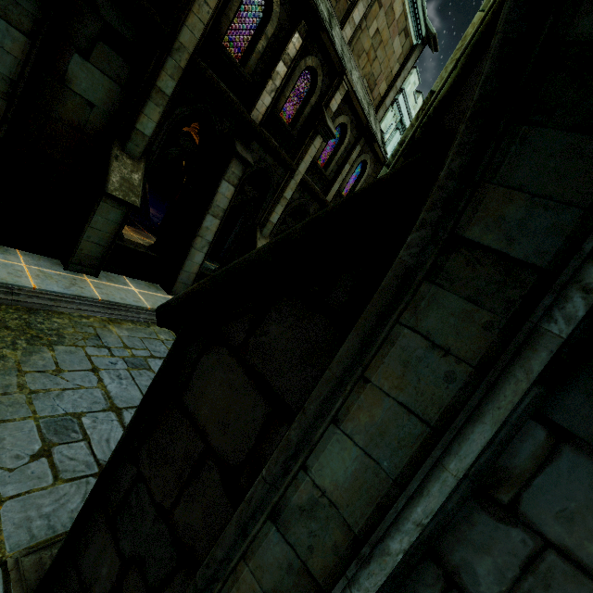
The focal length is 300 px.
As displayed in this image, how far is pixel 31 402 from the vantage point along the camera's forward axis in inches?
144

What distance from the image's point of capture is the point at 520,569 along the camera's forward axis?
1030 mm

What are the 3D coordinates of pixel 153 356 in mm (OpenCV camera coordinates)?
(-2886, 1205, 5977)

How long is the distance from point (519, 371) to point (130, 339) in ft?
21.8

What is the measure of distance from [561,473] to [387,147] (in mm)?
23261

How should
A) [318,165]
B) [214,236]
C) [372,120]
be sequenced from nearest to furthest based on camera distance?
[214,236] < [318,165] < [372,120]

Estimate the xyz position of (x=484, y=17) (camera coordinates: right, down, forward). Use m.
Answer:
(0.93, -1.39, 1.48)

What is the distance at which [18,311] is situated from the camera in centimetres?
500

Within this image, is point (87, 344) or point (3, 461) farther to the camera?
point (87, 344)

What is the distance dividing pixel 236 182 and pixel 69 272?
16.2 feet

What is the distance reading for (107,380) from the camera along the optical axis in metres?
4.70

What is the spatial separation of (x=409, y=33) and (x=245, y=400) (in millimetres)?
17712

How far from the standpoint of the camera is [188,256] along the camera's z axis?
869 cm

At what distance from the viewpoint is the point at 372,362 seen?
1.06 metres

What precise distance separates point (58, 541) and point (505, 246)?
12.8ft

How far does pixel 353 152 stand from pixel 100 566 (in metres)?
13.7

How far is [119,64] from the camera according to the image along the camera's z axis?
605 cm

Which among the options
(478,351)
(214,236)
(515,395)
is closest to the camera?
(515,395)

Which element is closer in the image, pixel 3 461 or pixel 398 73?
pixel 3 461

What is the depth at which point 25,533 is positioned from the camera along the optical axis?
254 centimetres

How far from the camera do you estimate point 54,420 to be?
360 cm

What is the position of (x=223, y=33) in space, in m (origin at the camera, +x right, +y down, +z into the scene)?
(-1.77, -6.40, 7.22)

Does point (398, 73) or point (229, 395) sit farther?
point (398, 73)
